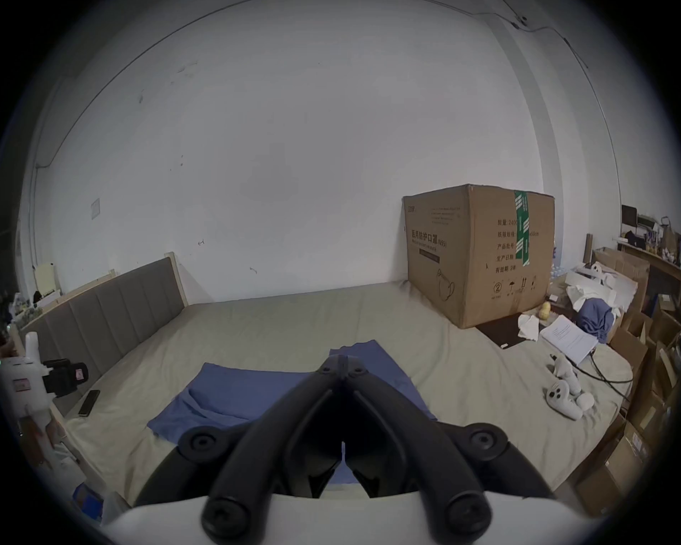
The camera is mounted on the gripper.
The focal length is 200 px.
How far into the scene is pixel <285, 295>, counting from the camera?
Close to 116 cm.
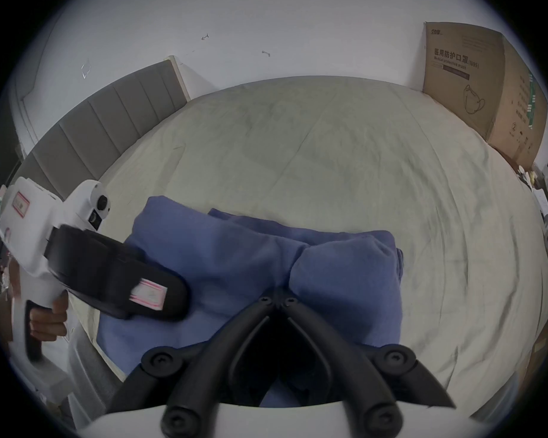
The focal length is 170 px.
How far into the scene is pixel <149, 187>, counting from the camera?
Close to 24 cm.
